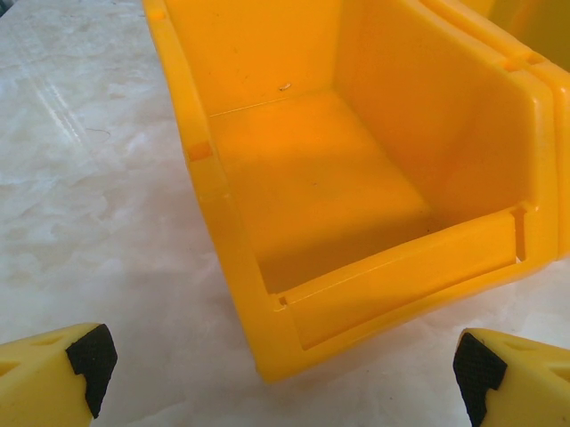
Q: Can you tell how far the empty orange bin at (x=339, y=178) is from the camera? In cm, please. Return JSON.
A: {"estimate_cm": 19.7}
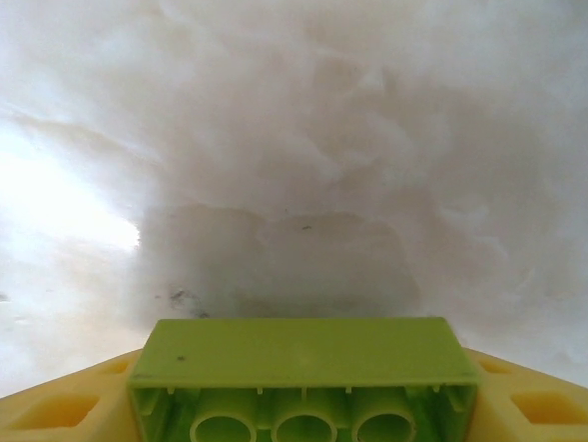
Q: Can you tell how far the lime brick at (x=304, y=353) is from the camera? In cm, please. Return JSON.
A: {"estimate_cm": 7.6}
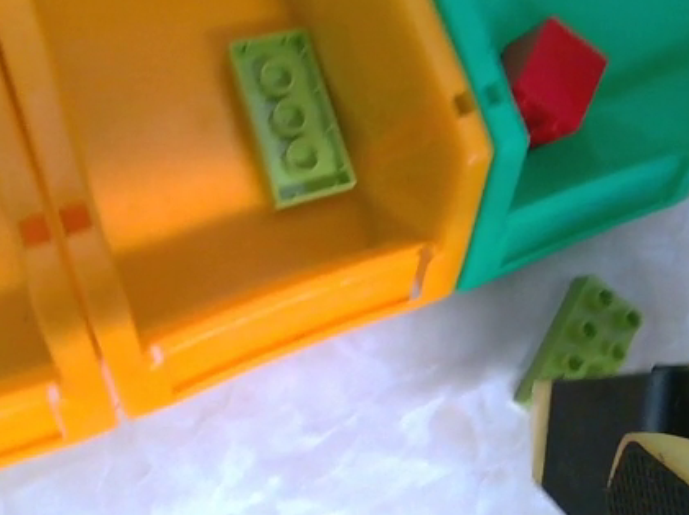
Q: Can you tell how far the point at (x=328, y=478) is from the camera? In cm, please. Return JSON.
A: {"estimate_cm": 24.4}
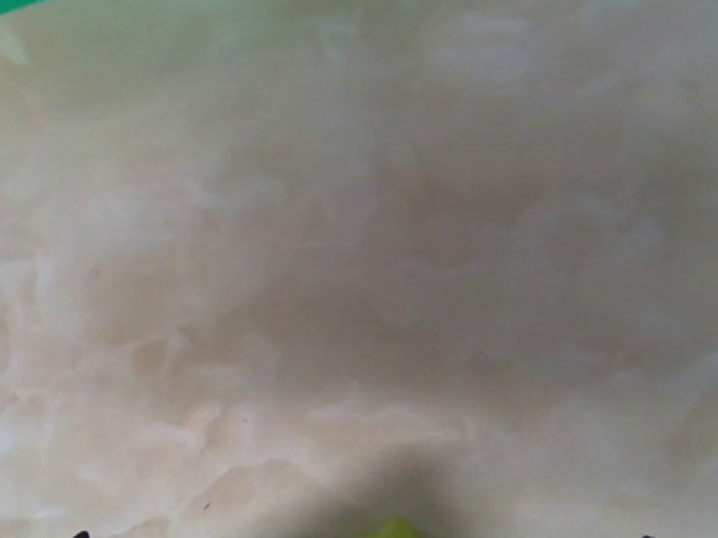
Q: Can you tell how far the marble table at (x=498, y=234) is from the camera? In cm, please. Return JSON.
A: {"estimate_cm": 13.9}
